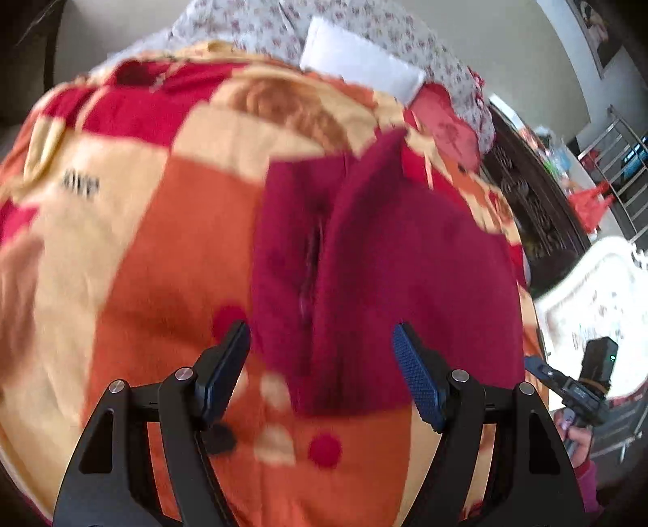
camera-to-pixel (x=282, y=329) distance: 170 mm
pixel (x=377, y=349) depth: 189 mm
range to pixel (x=371, y=325): 193 mm
pixel (x=489, y=444) depth: 205 mm
larger camera distance pixel (x=258, y=189) or pixel (x=432, y=219): pixel (x=432, y=219)
pixel (x=435, y=447) camera distance: 183 mm
spatial distance pixel (x=432, y=219) to pixel (x=258, y=189): 192 mm
